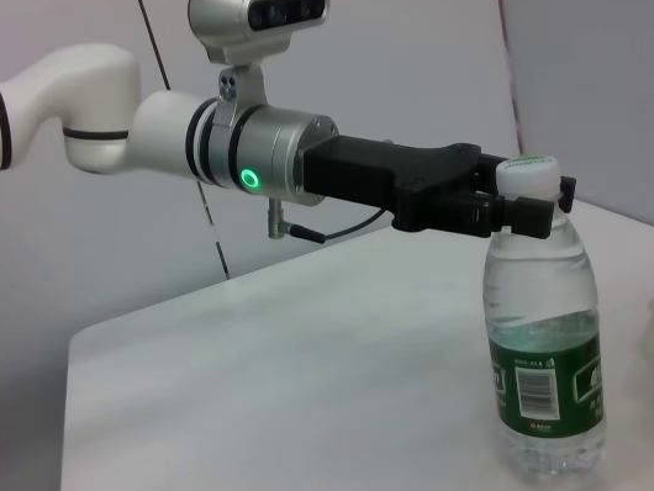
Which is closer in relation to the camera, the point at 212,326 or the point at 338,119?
the point at 212,326

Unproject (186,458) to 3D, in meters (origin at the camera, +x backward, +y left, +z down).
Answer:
(-0.563, 0.106, 0.161)

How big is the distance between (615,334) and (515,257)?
0.784 feet

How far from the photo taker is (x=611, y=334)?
1.936 feet

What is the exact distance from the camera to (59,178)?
82.4 cm

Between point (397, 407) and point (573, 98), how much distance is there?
439 millimetres

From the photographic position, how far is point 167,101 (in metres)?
0.495

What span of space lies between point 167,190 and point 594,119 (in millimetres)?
475

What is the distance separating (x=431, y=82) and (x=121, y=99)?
49.2 cm

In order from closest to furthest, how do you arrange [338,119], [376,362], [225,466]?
1. [225,466]
2. [376,362]
3. [338,119]

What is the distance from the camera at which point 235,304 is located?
0.822 metres

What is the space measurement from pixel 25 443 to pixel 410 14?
0.681m

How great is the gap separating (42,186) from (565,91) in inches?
22.91

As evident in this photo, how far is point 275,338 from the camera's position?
71.7 cm

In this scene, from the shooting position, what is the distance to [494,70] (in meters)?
0.922

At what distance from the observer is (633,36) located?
70.1 centimetres

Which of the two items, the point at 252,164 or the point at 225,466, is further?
the point at 225,466

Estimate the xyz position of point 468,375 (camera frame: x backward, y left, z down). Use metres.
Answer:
(-0.583, -0.110, 0.102)

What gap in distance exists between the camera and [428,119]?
92.0cm

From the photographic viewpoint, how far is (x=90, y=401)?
26.93 inches

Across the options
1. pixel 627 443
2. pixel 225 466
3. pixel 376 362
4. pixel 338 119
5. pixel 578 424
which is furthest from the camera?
pixel 338 119

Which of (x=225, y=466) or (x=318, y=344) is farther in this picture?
(x=318, y=344)

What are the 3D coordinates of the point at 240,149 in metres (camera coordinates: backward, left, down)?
(-0.455, 0.053, -0.058)
